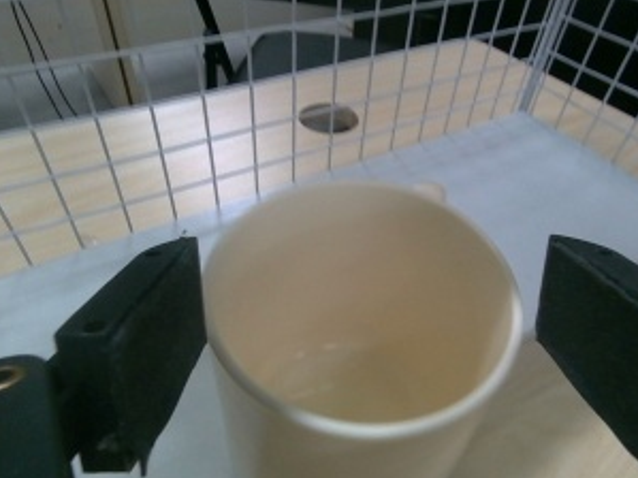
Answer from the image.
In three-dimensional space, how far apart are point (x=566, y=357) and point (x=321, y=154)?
268 mm

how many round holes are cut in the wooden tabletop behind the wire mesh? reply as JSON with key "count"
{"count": 1}

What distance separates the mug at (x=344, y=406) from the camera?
180 mm

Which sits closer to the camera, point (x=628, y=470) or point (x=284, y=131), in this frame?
Point (x=628, y=470)

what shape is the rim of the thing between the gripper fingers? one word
round

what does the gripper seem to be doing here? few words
lining up to grasp a cup

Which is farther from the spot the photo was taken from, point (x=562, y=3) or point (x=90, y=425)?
Point (x=562, y=3)

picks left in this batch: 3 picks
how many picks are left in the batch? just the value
3 picks

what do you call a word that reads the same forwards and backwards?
a palindrome

